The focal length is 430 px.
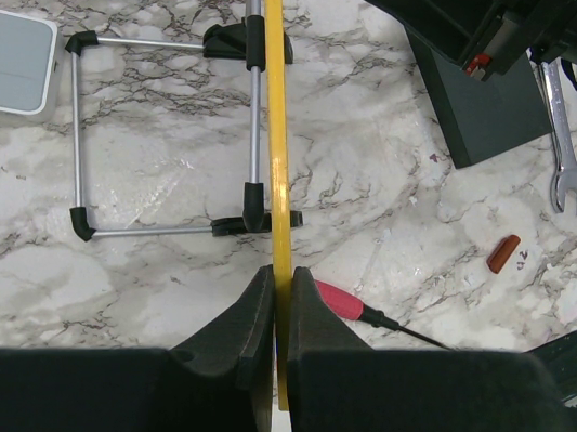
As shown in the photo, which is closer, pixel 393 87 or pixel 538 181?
pixel 393 87

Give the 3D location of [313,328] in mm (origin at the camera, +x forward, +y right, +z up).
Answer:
(89, 5, -24)

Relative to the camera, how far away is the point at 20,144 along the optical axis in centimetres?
32.0

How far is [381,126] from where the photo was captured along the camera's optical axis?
1.256 feet

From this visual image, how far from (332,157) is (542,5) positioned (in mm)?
207

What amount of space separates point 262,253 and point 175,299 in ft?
0.255

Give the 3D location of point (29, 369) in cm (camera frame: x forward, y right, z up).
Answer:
(3.3, -2.0, -1.2)

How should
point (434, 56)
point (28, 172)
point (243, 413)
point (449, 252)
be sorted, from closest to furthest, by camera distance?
point (243, 413)
point (28, 172)
point (434, 56)
point (449, 252)

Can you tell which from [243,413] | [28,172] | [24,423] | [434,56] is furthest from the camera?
[434,56]

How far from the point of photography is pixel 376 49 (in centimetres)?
38.5

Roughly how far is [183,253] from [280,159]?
0.231 metres

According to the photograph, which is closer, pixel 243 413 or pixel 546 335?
pixel 243 413

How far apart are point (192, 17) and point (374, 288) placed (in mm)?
276

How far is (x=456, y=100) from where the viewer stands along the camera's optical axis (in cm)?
37.2

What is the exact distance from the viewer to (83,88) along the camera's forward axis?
0.331 metres

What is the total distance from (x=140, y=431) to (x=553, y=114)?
0.491 m

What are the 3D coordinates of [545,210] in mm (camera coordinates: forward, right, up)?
(417, 260, 6)

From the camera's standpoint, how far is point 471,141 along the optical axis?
1.226 ft

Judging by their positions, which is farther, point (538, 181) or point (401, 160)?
point (538, 181)

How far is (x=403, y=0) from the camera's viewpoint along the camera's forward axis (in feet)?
0.816

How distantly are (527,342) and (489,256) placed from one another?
97mm

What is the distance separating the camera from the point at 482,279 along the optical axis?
1.307 feet

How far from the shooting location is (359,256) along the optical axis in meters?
0.373
